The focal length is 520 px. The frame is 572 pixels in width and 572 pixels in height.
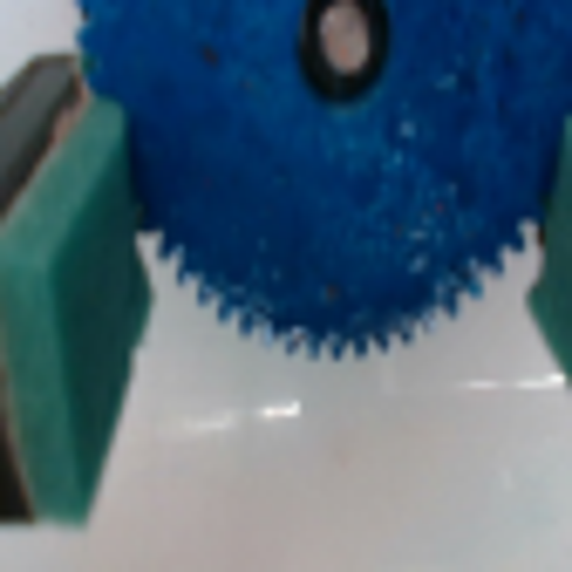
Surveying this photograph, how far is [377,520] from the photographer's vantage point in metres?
0.344

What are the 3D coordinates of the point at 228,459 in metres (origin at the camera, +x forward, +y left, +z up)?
(0.325, 0.040, -0.113)

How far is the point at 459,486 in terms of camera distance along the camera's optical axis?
336 mm

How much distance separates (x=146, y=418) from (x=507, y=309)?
234 mm

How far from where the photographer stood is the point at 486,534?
35.1 cm

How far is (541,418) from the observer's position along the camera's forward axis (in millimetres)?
322

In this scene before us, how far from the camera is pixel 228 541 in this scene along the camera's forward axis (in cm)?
35.1

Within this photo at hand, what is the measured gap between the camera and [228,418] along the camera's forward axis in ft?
1.033

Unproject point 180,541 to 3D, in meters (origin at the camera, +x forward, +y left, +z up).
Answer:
(0.351, 0.080, -0.187)

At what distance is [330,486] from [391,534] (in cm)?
6.8

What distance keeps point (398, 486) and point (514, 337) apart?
0.127 metres

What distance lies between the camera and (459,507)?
342 mm

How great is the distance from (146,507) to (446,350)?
23.0cm

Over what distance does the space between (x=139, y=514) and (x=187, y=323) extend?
154mm

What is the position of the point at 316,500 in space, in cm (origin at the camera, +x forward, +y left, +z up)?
(33.6, -1.9, -14.6)

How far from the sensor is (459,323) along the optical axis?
0.981 ft

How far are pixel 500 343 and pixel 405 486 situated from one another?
0.117m

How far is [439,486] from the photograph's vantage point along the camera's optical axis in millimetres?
335
